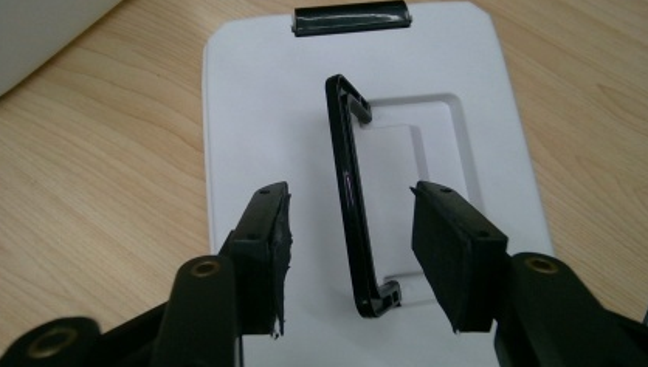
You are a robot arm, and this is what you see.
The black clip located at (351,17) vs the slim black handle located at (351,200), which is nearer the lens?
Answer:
the slim black handle
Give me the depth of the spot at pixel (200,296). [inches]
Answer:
2.4 inches
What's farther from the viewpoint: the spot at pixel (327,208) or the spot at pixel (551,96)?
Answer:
the spot at pixel (551,96)
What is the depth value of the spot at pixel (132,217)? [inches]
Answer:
7.6 inches
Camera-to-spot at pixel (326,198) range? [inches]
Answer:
6.8 inches
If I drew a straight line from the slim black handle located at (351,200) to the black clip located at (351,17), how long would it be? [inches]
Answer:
4.6 inches
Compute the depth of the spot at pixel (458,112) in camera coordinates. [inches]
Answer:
7.4 inches
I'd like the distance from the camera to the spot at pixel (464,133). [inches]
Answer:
7.3 inches
